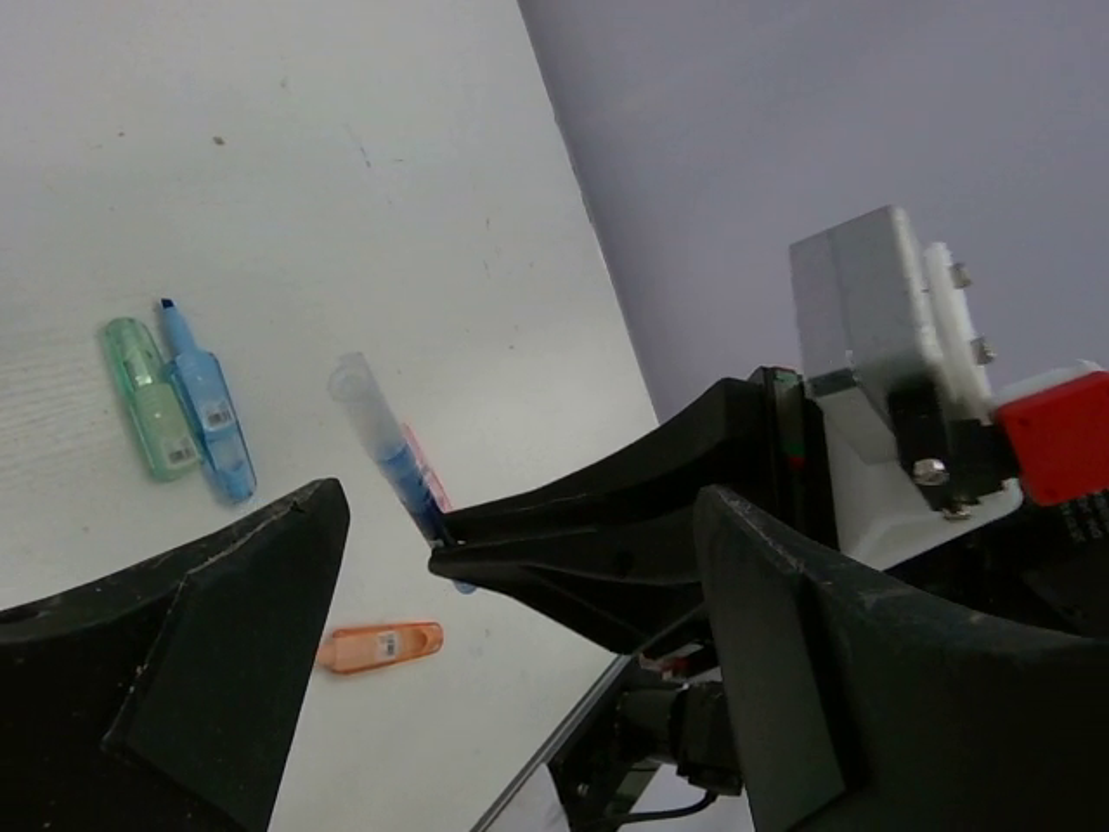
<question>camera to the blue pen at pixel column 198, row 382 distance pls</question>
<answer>36.4 cm</answer>
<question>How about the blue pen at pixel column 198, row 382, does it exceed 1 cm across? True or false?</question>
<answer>true</answer>
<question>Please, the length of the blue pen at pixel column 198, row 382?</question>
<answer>11.6 cm</answer>
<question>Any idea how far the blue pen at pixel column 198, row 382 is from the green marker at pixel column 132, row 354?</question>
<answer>3.4 cm</answer>
